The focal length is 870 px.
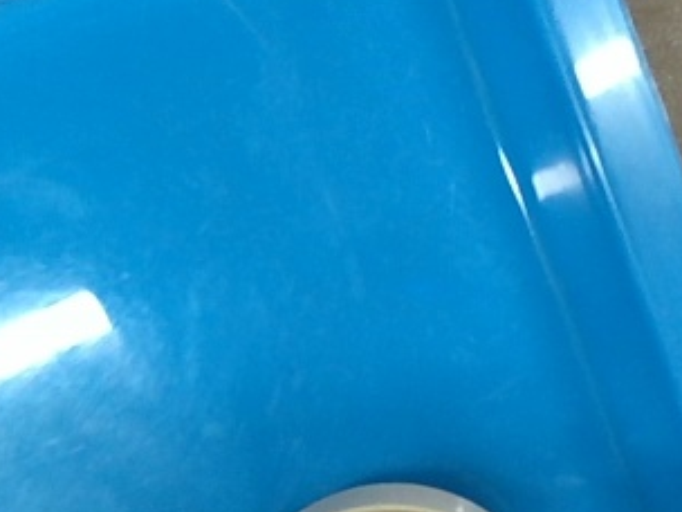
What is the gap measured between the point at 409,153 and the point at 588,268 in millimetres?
42

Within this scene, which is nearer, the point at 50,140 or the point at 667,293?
the point at 667,293

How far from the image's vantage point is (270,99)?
176mm

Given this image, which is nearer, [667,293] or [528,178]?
[667,293]

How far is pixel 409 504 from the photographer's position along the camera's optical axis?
0.510 ft

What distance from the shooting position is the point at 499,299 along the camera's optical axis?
6.69 inches

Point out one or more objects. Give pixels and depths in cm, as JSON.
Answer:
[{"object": "tray", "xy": [660, 284], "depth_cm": 13.4}]

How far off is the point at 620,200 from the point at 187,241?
0.087 meters

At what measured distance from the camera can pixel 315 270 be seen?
0.175 metres

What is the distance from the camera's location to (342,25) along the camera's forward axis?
17.3 centimetres

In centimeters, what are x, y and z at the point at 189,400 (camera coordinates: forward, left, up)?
(17.9, 3.0, -3.0)

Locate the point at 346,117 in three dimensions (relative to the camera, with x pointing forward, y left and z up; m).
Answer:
(0.174, -0.002, 0.027)

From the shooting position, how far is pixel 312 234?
17.5cm

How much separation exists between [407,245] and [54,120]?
75 mm

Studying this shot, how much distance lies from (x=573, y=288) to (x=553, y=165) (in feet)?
0.084

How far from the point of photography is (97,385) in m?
0.182

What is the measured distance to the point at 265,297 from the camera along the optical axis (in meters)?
0.177
